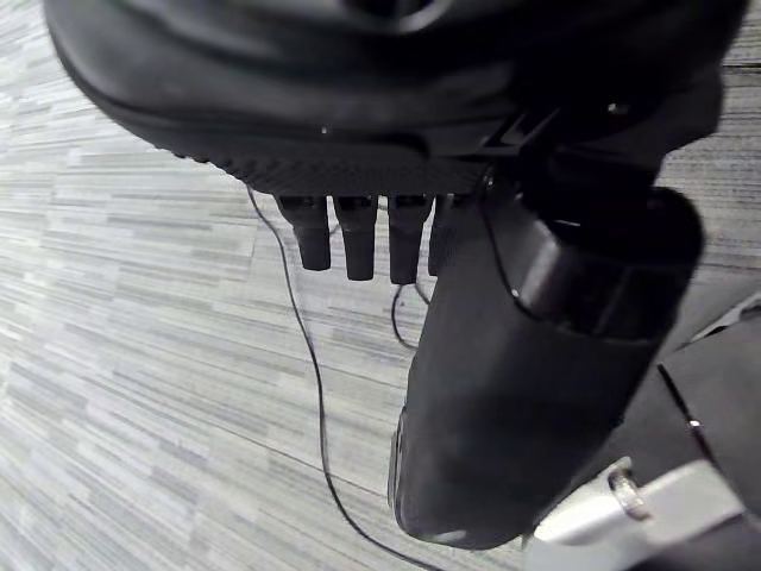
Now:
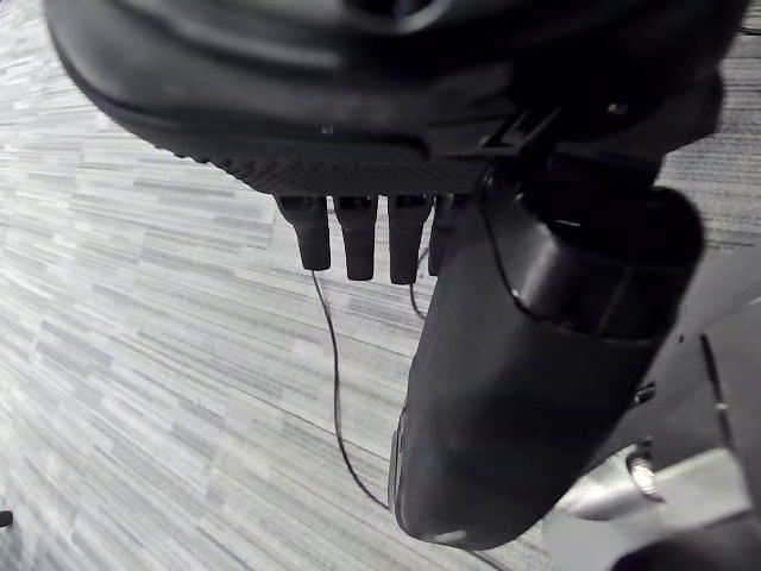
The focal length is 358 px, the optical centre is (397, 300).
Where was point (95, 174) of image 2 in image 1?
[67, 210]
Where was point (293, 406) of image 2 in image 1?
[278, 443]
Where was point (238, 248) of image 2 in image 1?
[216, 281]
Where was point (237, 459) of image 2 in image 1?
[221, 502]
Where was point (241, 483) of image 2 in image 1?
[227, 527]
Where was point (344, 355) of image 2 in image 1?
[328, 387]
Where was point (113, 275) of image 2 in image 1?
[86, 313]
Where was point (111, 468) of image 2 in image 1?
[88, 517]
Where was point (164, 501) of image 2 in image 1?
[145, 550]
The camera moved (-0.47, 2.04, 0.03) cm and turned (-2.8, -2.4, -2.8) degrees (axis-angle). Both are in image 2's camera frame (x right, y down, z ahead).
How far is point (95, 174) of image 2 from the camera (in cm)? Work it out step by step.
Match in image 1: (67, 210)
Lens distortion: small
Without the rotation = (67, 210) rotated by (2.8, 2.4, 2.8) degrees = (94, 179)
Parallax in y = 179 - 174 = 5 px, too small to triangulate
Estimated depth ≈ 122.1 cm
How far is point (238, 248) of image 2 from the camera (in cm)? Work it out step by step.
Match in image 1: (216, 281)
Lens distortion: small
Without the rotation = (216, 281) rotated by (2.8, 2.4, 2.8) degrees = (235, 256)
Parallax in y = 256 - 248 = 8 px, too small to triangulate
Estimated depth ≈ 87.5 cm
